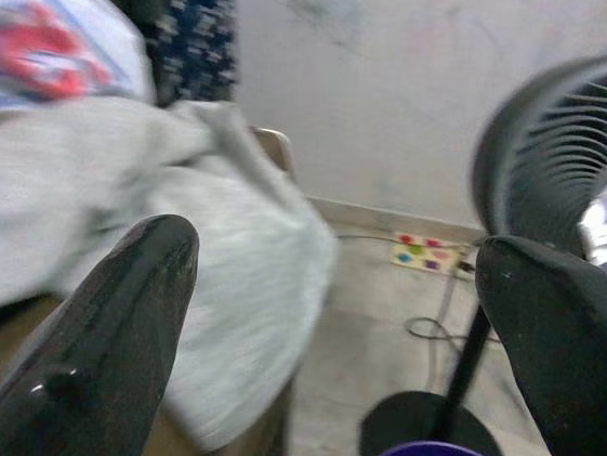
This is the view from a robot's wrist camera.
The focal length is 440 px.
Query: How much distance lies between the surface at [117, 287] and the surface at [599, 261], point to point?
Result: approx. 0.512 m
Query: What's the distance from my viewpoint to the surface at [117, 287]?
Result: approx. 0.069 m
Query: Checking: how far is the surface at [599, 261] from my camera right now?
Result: approx. 0.454 m
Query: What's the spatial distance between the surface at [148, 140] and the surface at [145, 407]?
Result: approx. 0.215 m
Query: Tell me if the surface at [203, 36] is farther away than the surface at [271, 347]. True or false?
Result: true
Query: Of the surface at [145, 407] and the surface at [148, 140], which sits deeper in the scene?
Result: the surface at [148, 140]
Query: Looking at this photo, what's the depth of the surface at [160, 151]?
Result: approx. 0.270 m
